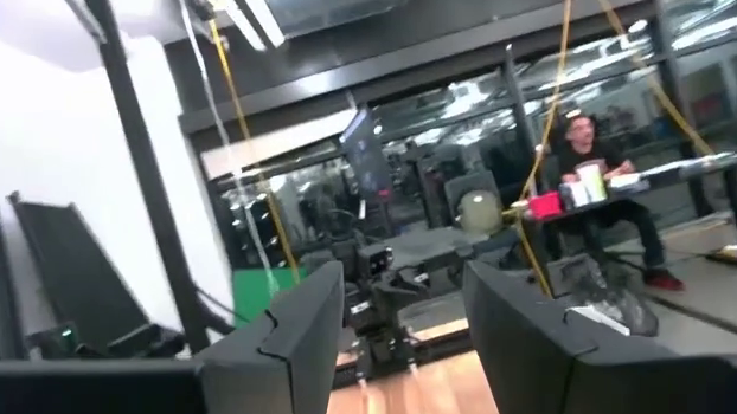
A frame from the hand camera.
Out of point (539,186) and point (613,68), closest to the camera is point (539,186).
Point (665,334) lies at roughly 2.1 metres from the camera.
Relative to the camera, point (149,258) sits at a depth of 3.2 metres.
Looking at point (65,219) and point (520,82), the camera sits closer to point (65,219).
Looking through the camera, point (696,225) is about 3.6 metres away.
